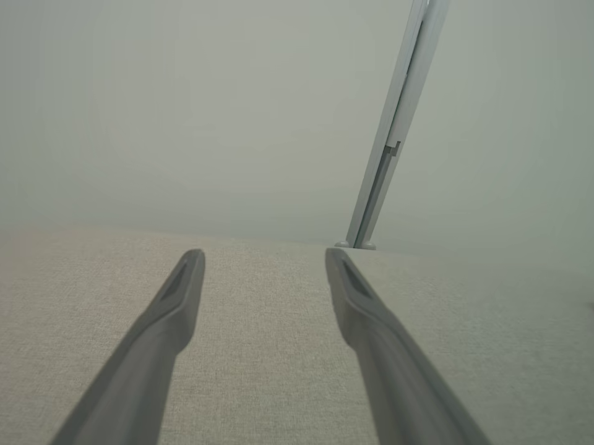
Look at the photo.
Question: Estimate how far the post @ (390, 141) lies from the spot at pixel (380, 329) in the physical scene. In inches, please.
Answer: 26.9 in

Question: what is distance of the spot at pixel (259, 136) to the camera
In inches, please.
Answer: 24.9 in

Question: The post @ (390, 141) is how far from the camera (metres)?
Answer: 0.696 m

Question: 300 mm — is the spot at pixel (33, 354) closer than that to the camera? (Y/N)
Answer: Y

